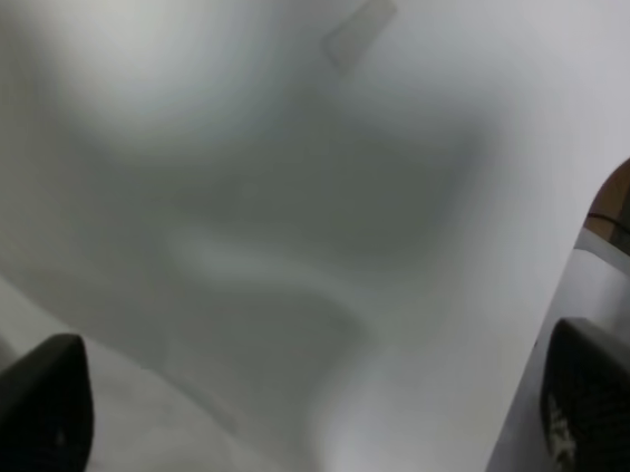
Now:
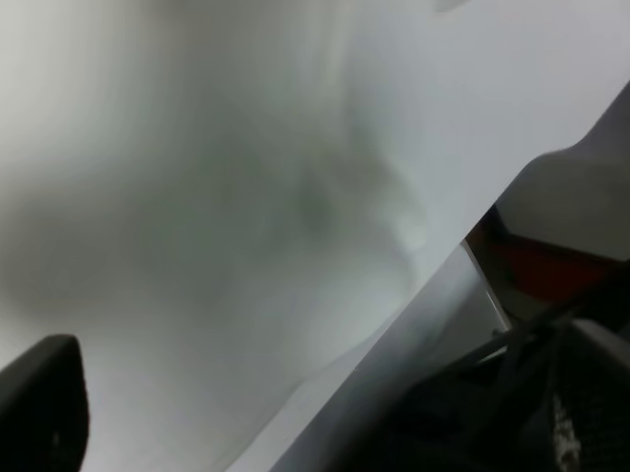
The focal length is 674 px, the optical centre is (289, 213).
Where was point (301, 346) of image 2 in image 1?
out of view
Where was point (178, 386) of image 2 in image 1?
out of view
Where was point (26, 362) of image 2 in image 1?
on the gripper
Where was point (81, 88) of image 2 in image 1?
out of view
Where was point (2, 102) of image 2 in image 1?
out of view
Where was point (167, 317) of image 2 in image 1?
out of view
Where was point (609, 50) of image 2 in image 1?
out of view
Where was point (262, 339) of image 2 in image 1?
out of view
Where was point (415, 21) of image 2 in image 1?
out of view
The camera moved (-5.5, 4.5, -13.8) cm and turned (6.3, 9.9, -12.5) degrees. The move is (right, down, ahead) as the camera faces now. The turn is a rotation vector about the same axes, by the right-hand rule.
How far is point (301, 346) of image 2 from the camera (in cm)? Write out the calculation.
In image 1: out of view, so can't triangulate
Depth by eye: about 32.6 cm
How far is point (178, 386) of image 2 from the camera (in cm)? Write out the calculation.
In image 1: out of view, so can't triangulate
Depth by eye: about 29.0 cm
